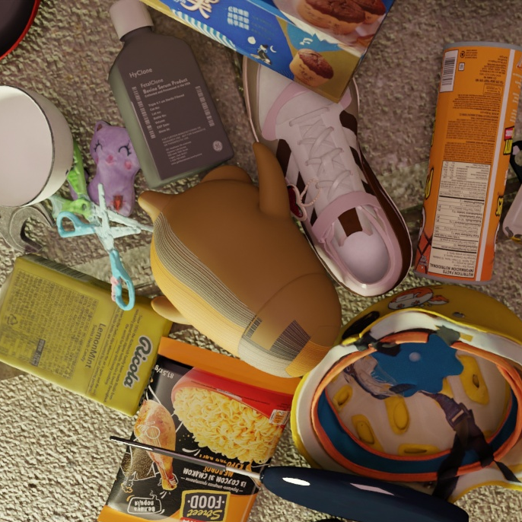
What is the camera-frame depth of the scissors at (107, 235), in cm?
68.3
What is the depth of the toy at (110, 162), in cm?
71.7
